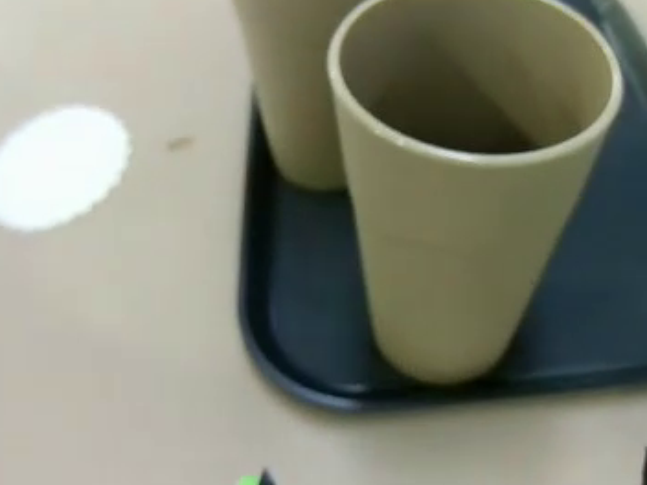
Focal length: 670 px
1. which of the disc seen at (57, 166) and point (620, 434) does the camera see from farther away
The disc seen at (57, 166) is further away.
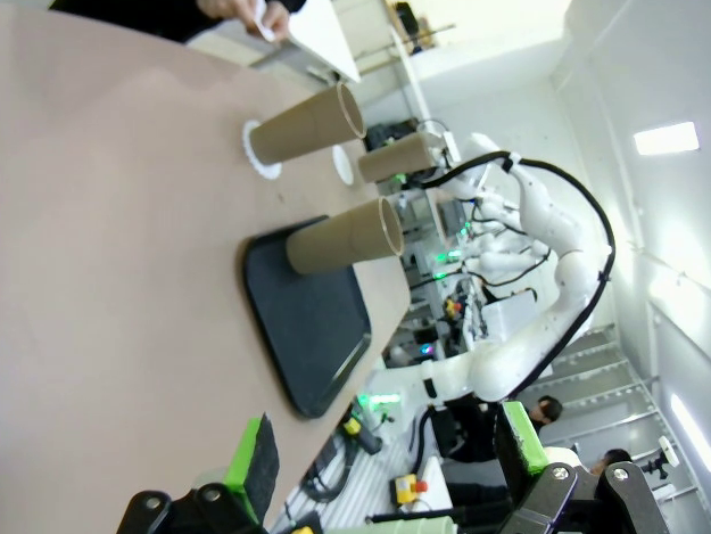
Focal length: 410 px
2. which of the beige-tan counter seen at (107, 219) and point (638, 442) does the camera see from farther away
Point (638, 442) is further away.
